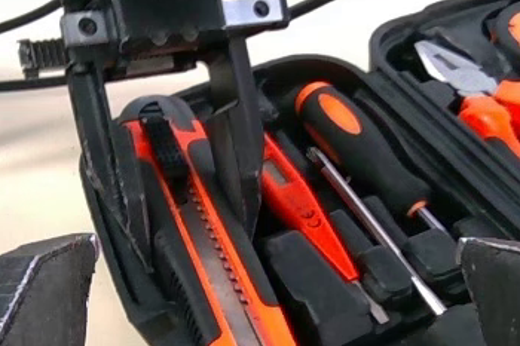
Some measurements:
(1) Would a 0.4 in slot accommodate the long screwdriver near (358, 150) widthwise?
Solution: Nope
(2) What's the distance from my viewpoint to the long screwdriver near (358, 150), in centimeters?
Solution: 25.5 cm
